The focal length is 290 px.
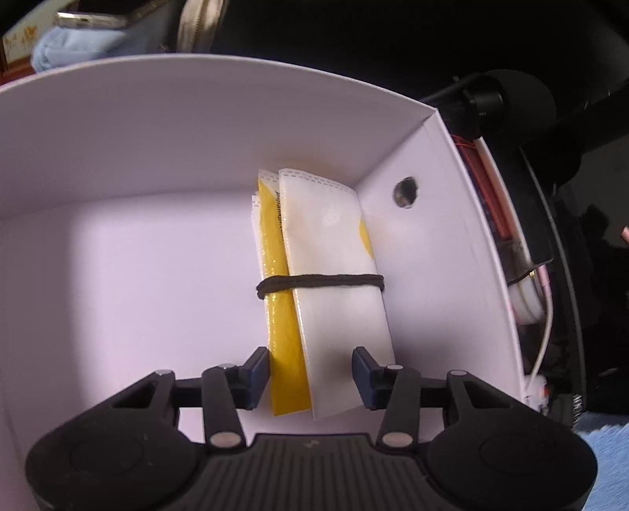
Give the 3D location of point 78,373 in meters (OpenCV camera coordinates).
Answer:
(-0.150, 0.056, 0.135)

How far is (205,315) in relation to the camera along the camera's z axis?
7.12 inches

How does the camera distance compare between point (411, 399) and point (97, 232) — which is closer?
point (411, 399)

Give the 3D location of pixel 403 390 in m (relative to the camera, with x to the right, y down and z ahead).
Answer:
(0.027, 0.031, 0.080)

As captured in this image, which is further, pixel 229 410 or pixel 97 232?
pixel 97 232

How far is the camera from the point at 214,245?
7.61 inches

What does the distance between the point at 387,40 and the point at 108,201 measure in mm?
269

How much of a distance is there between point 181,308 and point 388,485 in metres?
0.168

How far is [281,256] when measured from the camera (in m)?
0.161

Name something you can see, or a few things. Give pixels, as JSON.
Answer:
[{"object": "folded shopping bag", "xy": [334, 252]}, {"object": "white box", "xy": [157, 149]}, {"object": "black elastic band", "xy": [320, 281]}]

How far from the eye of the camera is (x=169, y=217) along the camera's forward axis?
0.184 m

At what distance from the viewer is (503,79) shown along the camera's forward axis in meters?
0.170

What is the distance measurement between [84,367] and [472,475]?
201mm

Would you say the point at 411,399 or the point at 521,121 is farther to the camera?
the point at 521,121

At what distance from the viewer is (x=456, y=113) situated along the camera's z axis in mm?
207

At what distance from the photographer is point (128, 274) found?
16.4cm

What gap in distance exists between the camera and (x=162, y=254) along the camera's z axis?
177 millimetres

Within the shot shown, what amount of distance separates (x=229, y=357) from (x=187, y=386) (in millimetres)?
97
